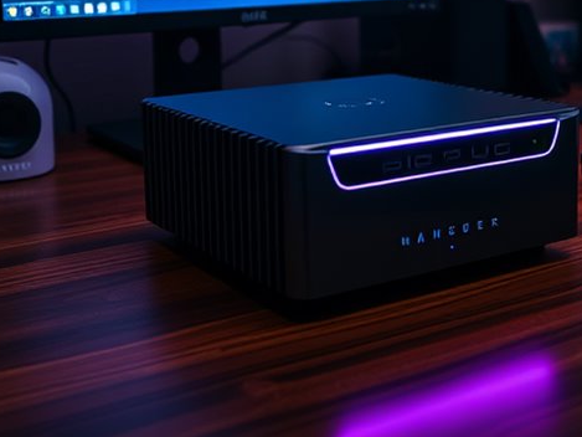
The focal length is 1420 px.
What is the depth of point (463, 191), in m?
0.984
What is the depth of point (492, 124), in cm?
98.8
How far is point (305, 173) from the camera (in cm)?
92.6
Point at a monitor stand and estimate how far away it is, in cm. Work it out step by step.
Pixel: (170, 78)
Opposite edges: (106, 149), (216, 27)
Size in the image = sqrt((216 - 106)^2 + (149 - 27)^2) = 164 px
Real size ≈ 16.1 cm
Depth = focal length * real size / size in the image = 1420 * 16.1 / 164 = 139.4 cm
